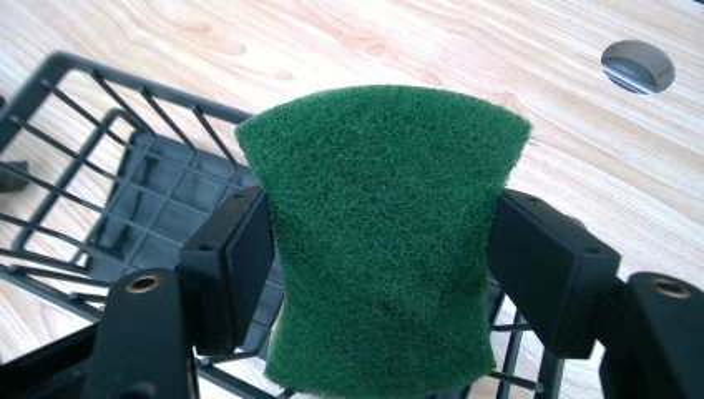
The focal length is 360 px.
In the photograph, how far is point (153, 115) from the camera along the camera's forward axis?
0.267 m

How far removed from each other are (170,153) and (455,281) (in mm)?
185

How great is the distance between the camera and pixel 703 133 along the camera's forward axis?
0.245m

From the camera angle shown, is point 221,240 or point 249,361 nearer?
point 221,240

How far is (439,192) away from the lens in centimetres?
8.9

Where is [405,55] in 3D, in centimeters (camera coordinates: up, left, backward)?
(11.0, -4.2, -27.7)

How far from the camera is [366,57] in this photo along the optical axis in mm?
279

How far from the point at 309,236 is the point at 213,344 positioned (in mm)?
33

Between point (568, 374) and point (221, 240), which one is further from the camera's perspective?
point (568, 374)

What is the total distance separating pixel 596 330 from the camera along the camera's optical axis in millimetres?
69

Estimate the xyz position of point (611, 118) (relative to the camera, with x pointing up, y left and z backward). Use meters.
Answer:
(0.056, -0.183, -0.252)

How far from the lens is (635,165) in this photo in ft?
0.781

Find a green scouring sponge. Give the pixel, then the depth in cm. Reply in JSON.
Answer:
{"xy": [382, 241], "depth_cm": 9.1}

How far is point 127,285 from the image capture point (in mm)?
66

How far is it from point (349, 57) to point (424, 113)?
0.213m

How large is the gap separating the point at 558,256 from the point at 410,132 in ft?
0.137

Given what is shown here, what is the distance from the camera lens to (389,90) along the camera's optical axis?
86mm

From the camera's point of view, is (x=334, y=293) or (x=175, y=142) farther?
(x=175, y=142)
